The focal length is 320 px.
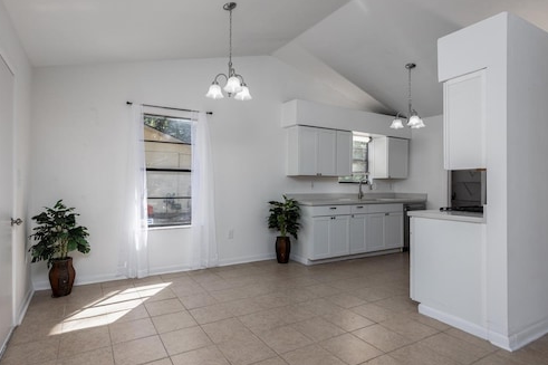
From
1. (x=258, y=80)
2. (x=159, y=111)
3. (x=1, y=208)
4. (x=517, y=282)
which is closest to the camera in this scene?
(x=1, y=208)

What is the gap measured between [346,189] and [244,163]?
87.1 inches

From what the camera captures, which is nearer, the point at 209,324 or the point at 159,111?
the point at 209,324

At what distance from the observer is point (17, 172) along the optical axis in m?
2.53

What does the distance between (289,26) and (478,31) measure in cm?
204

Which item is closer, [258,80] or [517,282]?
[517,282]

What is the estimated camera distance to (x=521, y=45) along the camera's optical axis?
2648mm

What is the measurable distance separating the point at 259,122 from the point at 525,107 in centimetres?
322

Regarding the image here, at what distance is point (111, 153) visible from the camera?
3752 millimetres

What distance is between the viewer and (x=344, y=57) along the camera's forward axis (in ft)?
15.9

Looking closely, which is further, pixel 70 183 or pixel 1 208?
pixel 70 183

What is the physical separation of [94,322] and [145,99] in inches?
106

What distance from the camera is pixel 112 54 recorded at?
3441mm

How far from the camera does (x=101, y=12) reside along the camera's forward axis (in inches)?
98.4

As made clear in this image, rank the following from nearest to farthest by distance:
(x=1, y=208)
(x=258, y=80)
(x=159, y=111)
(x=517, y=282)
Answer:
(x=1, y=208), (x=517, y=282), (x=159, y=111), (x=258, y=80)

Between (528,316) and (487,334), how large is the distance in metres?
0.37

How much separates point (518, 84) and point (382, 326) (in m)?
2.22

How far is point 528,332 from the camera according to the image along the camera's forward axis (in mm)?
2701

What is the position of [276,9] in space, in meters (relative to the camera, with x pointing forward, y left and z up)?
(3.37, -0.01, 1.86)

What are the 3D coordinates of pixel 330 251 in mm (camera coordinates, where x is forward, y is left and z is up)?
(4934, -840, -1049)

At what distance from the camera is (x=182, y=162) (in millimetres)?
4351

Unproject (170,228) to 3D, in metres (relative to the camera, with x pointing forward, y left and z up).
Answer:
(4.23, 1.44, -0.63)

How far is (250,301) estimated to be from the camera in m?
3.29
